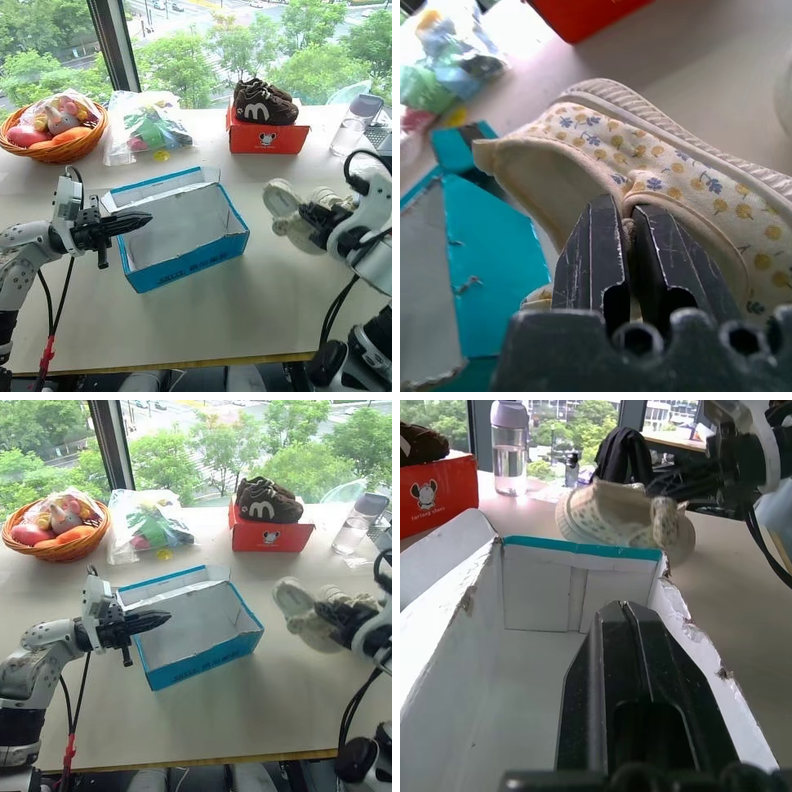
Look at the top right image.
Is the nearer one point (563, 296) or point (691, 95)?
point (563, 296)

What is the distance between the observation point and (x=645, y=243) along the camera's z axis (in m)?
0.077

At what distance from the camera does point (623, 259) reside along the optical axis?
0.226 ft

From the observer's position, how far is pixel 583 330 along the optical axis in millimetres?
56

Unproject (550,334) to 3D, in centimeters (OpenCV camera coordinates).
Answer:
(-0.8, 2.4, 5.6)

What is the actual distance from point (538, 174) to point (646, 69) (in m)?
0.186

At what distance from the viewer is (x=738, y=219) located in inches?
3.98

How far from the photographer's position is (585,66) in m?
0.343

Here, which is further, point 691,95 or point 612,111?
point 691,95

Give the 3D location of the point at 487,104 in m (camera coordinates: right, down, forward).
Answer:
(-0.147, -0.124, 0.437)

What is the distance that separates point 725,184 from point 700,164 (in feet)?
0.044

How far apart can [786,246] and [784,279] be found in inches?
0.43

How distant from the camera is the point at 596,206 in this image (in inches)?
3.63

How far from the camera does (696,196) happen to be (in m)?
0.107

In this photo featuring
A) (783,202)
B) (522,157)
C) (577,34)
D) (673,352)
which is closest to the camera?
(673,352)

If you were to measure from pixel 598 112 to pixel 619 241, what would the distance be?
0.085 m

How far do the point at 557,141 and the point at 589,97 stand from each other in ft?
0.115

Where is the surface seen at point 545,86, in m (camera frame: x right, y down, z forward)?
(-0.061, -0.132, 0.387)

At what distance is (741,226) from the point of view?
0.329ft

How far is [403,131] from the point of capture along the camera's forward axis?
1.579 ft

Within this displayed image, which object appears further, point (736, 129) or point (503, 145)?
point (736, 129)

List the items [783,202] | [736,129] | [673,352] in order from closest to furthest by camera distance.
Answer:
[673,352] < [783,202] < [736,129]

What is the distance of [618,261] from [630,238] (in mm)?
23
